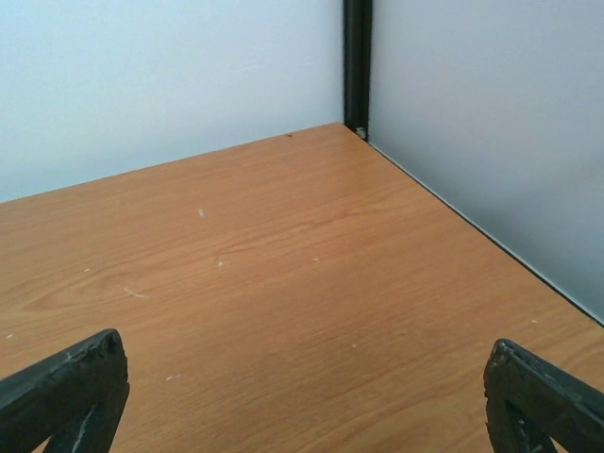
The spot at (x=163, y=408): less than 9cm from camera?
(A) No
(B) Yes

A

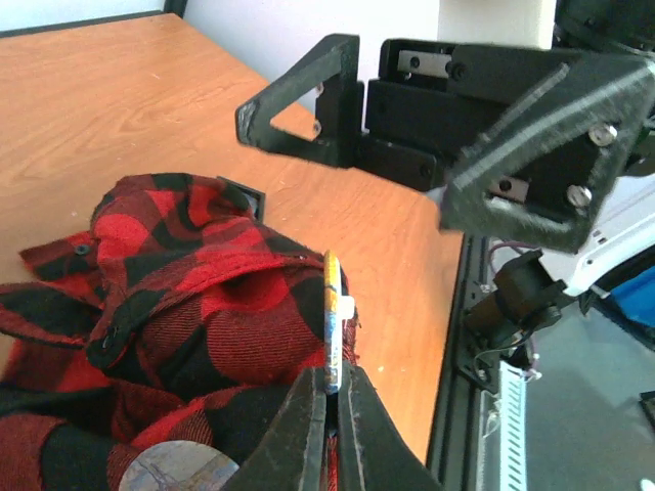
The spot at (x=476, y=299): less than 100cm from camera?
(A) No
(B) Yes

B

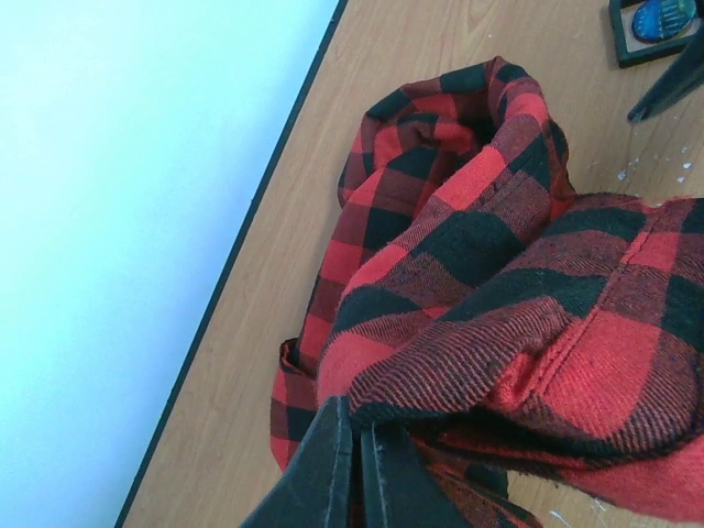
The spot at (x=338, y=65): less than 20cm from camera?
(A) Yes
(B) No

B

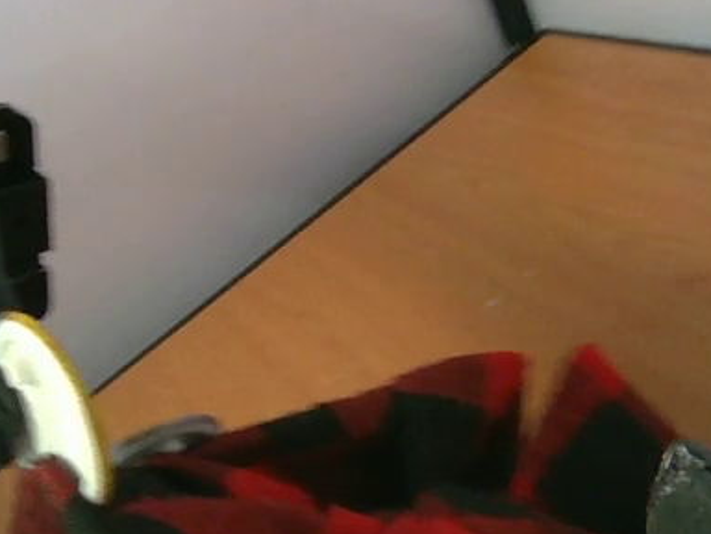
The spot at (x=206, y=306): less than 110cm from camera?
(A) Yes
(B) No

A

